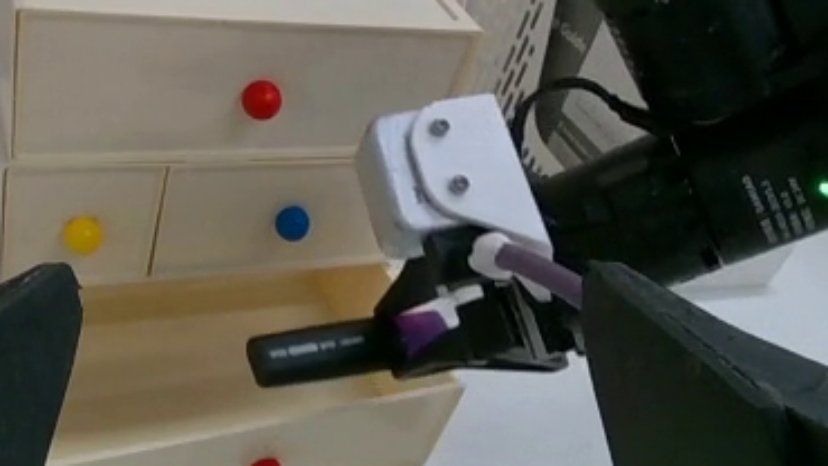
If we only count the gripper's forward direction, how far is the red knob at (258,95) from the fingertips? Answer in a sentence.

The red knob at (258,95) is 21.1 centimeters ahead.

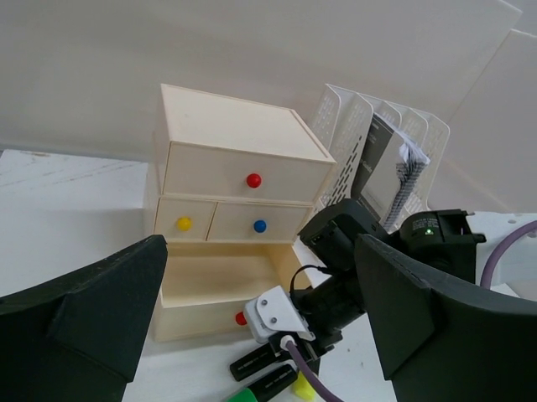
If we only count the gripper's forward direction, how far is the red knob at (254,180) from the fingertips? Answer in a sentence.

The red knob at (254,180) is 21.1 centimeters ahead.

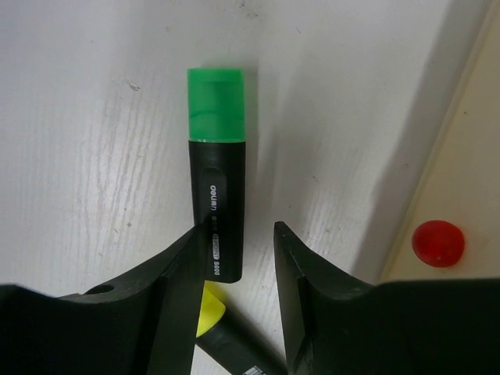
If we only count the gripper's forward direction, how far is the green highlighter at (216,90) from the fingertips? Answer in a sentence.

The green highlighter at (216,90) is 3.4 centimeters ahead.

